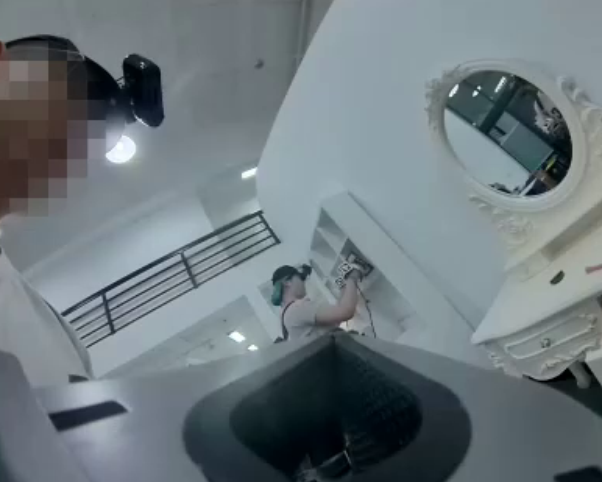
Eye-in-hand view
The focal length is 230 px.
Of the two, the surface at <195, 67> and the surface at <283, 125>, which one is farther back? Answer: The surface at <195, 67>
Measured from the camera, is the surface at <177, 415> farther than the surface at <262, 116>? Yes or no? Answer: No
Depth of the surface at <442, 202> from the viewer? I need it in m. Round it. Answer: 1.1m
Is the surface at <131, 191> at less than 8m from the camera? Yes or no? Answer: Yes
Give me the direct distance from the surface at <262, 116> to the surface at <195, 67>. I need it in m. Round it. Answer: 1.7m
